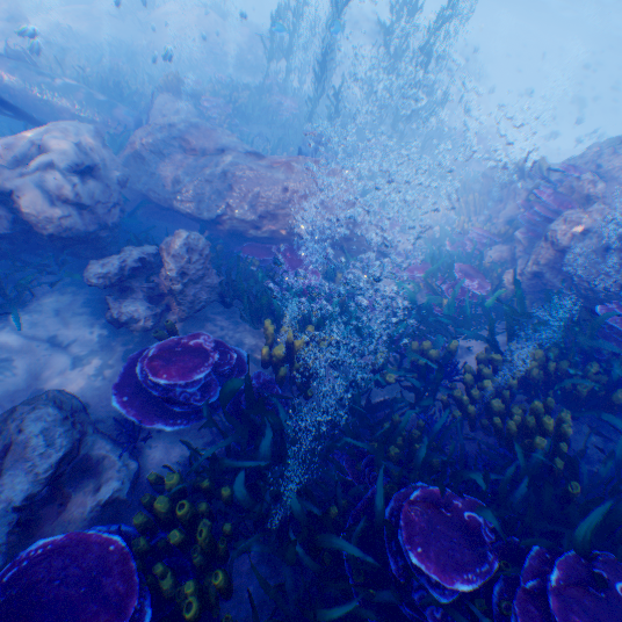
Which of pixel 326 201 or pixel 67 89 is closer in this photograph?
pixel 326 201

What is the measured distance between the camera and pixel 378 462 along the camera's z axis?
4653mm

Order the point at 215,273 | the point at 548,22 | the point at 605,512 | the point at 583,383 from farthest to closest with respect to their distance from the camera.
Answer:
1. the point at 548,22
2. the point at 215,273
3. the point at 583,383
4. the point at 605,512

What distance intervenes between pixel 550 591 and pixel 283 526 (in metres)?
2.64

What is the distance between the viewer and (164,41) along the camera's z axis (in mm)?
22173

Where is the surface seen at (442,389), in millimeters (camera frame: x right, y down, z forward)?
(2041, 1201, 5761)

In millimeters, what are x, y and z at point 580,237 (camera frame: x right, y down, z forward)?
(4927, -1356, 6695)

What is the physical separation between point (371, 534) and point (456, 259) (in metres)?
7.42

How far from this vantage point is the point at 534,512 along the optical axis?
4162 mm

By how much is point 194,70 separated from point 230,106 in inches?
334

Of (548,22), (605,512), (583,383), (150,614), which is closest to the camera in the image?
(150,614)

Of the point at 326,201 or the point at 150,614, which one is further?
the point at 326,201

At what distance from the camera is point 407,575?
12.0 ft

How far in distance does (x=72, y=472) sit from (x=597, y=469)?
19.4ft

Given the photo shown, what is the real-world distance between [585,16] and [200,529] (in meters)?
58.9

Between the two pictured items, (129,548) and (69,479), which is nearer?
(129,548)

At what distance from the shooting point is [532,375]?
5409mm

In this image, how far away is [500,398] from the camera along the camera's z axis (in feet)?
17.3

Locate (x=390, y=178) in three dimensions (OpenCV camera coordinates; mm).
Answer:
(3090, -5179, 14243)

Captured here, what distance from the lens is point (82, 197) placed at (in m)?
6.31

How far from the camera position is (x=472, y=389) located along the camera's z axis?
5.38 meters

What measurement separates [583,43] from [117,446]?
8023 cm

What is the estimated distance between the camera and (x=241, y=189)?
829 centimetres
